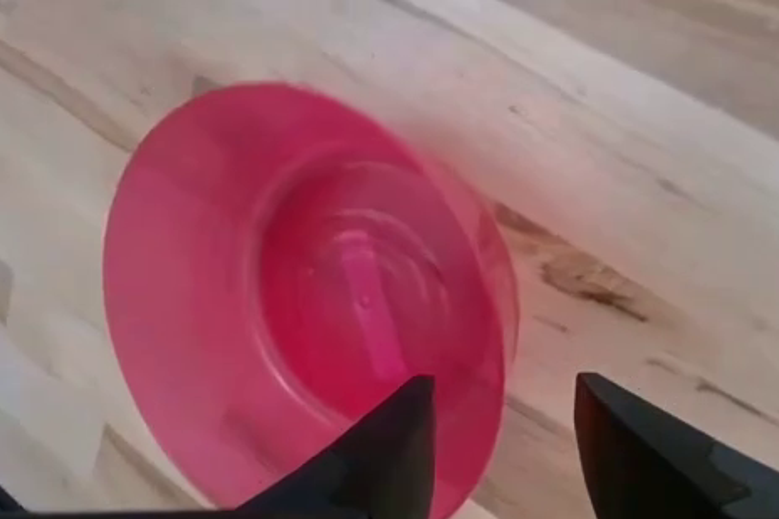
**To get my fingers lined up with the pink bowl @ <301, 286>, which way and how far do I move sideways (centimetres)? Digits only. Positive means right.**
-6.2

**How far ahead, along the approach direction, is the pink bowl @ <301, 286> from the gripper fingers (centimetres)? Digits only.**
7.1

